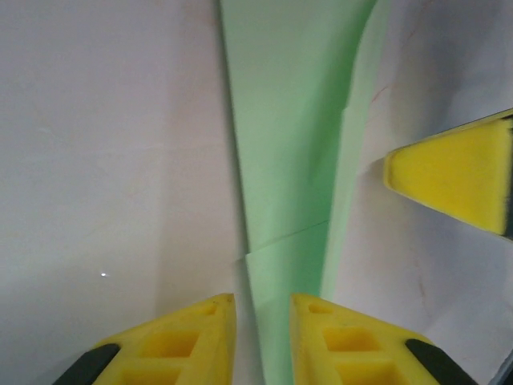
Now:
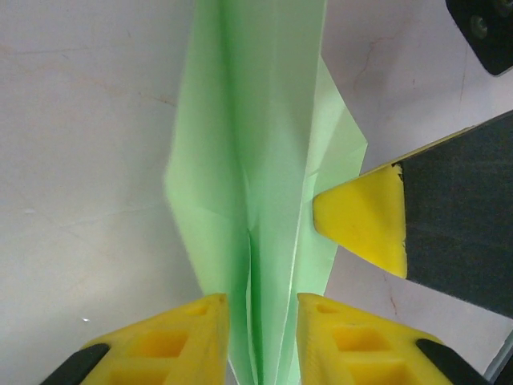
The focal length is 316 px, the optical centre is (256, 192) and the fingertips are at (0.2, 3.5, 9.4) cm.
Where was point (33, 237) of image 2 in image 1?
[49, 164]
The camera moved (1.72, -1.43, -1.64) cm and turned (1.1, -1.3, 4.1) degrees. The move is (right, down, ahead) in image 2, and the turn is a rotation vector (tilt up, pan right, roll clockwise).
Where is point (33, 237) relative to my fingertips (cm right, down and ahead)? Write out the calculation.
Same point in image 1: (49, 164)
Lens distortion: small
With the camera's turn undone = (49, 164) rotated by (-1.1, 1.3, -4.1) degrees = (58, 185)
Shift in y = 185 - 237 = -52 px
Pixels from centre = 185 - 192 = -7 px
Depth = (focal length × move down - pixels from centre × move ahead) / shift = (316 × (-1.43) - (-7) × (-1.64)) / (-52) = (-451.88 - 11.48) / (-52) = -463.36 / (-52) = 8.9 cm
Right of the camera = (x - centre x) × depth / focal length = (33 - 256) × 8.9 / 316 = -6.3 cm
Down from the camera = (y - centre y) × depth / focal length = (237 - 192) × 8.9 / 316 = 1.3 cm
Offset = (right, down, depth) - fingertips = (-6.3, 1.3, 8.9) - (0.2, 3.5, 9.4) = (-6.5, -2.2, -0.5) cm
Is that point where the fingertips would close? no
